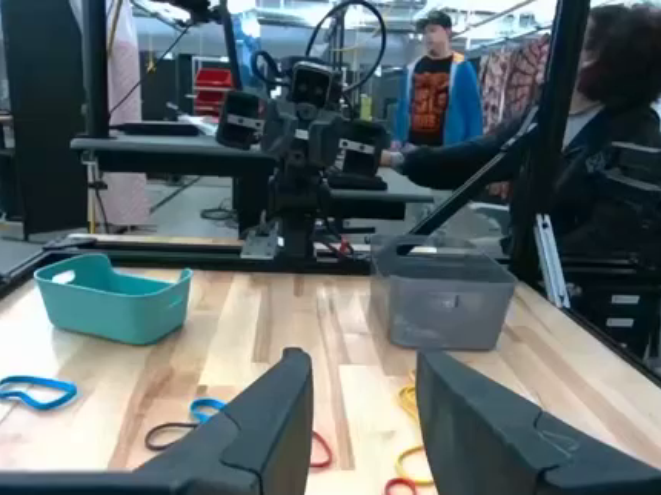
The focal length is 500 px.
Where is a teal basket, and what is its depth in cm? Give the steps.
Location: (117, 306)
Opposite edges: (37, 285), (185, 311)
Size in pixels = √((185 - 37)² + (311 - 285)²) = 150 px
True size ≈ 15.2 cm
Distance from the camera = focal length · true size / size in pixels = 500 · 15.2 / 150 = 50.7 cm
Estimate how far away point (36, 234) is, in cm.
362.8
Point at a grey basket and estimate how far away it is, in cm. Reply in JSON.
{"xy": [441, 292], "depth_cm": 51.5}
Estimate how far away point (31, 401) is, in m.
0.407
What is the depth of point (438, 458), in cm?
9.0
